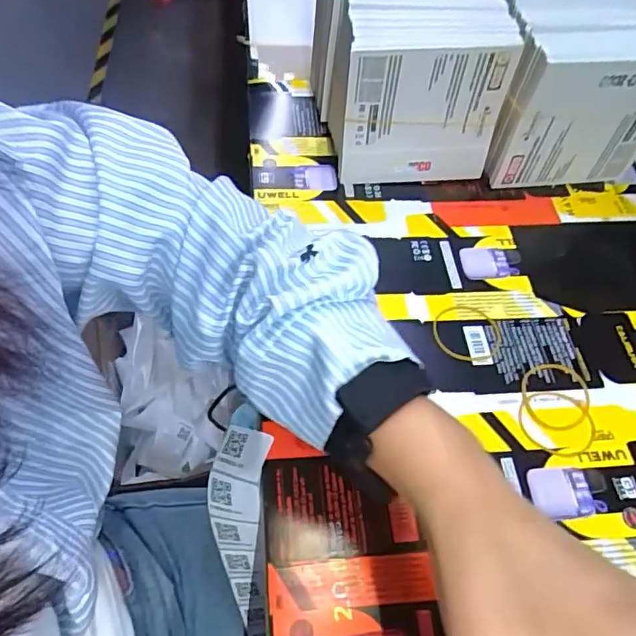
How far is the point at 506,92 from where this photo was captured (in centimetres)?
40.5

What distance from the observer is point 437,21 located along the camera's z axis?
389 millimetres

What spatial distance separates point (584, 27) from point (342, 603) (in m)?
0.417

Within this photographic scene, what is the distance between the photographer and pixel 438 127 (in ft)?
1.388

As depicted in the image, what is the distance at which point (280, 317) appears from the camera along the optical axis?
0.238 meters

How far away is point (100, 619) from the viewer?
0.989ft

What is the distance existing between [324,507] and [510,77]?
1.074ft

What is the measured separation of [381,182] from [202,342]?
0.886 ft

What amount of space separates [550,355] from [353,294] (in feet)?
0.618

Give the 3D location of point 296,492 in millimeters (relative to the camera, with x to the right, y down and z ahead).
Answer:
(-13, 102, 311)

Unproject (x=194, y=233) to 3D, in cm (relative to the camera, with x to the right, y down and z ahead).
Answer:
(-5.8, -3.9, 24.5)

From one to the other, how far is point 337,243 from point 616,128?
30.1 centimetres

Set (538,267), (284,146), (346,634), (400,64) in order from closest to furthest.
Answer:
(346,634), (400,64), (538,267), (284,146)

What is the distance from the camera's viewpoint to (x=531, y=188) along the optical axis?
465mm

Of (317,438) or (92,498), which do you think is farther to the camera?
(92,498)

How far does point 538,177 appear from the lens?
0.458 metres

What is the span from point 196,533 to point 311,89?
42.3 centimetres

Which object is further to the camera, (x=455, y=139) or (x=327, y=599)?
(x=455, y=139)

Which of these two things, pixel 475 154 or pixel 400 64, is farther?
pixel 475 154

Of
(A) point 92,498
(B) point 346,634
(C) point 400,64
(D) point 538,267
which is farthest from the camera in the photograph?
(D) point 538,267

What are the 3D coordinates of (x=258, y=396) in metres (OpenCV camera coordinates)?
(-0.029, 0.038, 0.253)

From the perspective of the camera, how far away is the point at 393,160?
0.444m

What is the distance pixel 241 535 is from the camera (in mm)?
342
